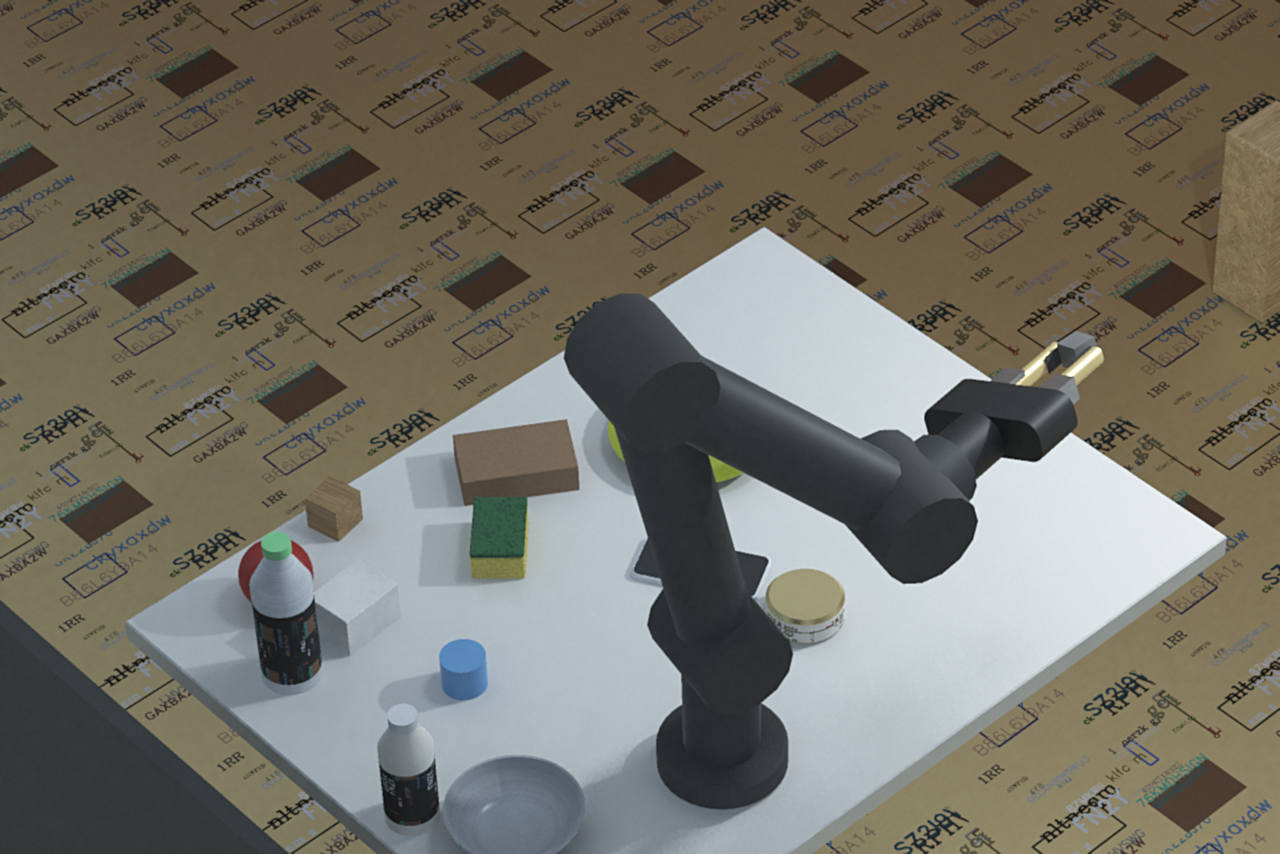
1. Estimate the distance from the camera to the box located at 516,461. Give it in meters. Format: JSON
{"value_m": 4.49}
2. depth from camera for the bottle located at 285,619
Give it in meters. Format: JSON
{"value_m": 4.22}
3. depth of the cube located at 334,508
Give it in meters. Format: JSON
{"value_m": 4.44}
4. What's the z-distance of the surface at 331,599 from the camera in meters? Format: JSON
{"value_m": 4.33}
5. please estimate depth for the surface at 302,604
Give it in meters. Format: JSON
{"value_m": 4.22}
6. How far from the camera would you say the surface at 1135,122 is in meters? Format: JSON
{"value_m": 6.22}
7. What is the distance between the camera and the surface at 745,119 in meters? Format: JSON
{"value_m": 6.25}
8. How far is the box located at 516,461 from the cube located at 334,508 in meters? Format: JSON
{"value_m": 0.21}
